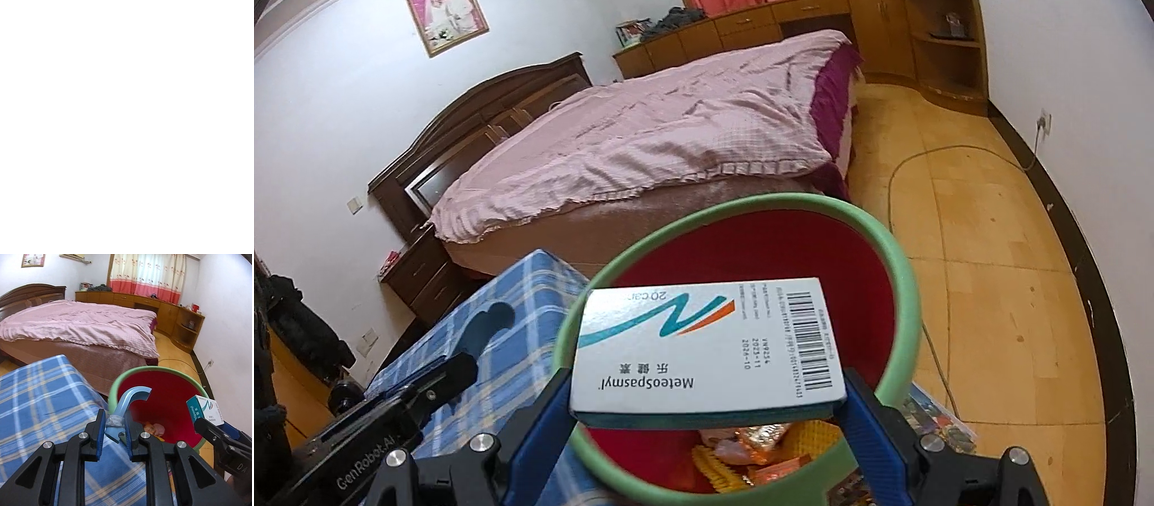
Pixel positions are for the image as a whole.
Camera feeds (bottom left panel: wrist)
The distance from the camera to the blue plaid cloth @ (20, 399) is 19.0 cm.
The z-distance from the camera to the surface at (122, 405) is 11.8 cm.
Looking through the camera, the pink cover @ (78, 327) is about 69.8 cm away.
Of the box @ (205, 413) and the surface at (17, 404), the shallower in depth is the box @ (205, 413).
